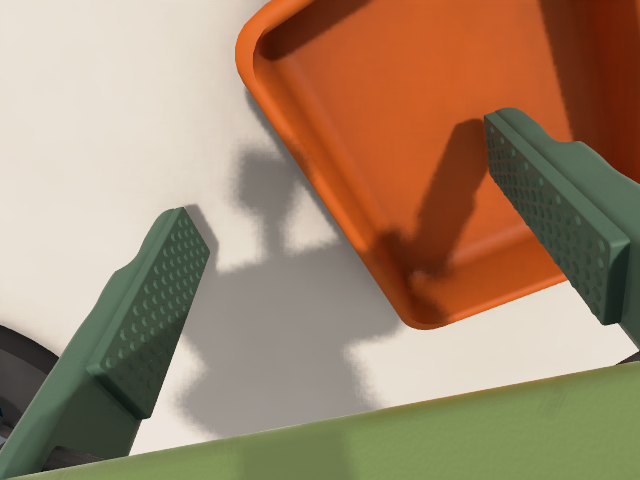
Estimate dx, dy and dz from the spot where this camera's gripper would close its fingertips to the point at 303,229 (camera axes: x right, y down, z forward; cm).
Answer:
(-1.2, 1.3, 3.7)

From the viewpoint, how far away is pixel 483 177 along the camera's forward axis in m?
0.162

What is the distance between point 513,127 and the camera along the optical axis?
116mm

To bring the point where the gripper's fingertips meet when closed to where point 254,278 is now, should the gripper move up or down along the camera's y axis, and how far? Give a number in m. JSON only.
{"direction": "down", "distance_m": 0.035}

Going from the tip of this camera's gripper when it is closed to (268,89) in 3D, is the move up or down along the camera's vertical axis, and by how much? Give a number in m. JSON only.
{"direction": "up", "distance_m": 0.025}

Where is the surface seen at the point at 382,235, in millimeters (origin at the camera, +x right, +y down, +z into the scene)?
(26, -2, 174)

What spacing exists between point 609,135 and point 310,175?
0.108 m

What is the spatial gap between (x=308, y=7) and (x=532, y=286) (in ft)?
0.408

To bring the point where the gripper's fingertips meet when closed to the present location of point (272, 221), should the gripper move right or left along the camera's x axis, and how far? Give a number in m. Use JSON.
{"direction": "left", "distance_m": 0.025}

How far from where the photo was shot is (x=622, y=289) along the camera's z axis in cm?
7.9

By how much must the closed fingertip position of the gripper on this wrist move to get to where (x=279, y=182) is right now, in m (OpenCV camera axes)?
(-0.021, -0.006, 0.024)

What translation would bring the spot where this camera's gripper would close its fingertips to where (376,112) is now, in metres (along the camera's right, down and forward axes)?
(0.016, -0.028, 0.003)

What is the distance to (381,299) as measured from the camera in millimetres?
206

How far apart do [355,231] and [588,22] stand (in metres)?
0.095

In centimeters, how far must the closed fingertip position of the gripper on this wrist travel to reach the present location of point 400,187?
3.4

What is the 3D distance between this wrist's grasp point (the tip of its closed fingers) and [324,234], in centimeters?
4.1

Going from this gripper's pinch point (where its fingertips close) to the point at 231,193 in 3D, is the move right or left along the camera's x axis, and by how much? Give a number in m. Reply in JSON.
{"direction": "left", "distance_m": 0.041}

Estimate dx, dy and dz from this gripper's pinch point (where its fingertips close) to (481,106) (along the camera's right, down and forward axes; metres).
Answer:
(0.052, -0.030, 0.001)

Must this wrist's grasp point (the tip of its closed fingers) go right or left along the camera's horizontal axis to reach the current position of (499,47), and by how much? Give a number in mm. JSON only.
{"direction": "right", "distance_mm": 54}

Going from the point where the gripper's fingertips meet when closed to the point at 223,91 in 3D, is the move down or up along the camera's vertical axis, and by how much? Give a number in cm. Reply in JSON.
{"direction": "up", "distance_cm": 3.6}
